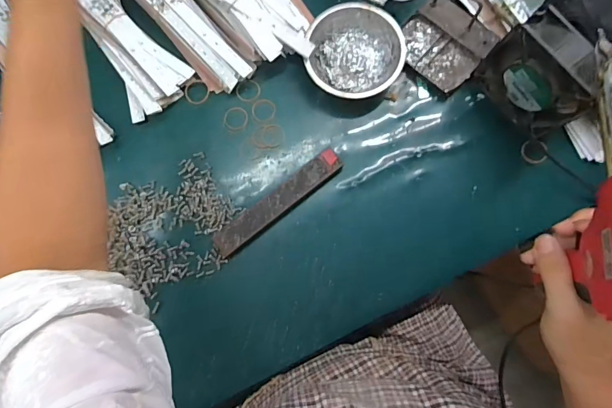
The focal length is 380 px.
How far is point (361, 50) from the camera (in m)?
0.493
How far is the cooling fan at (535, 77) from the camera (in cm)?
44.3
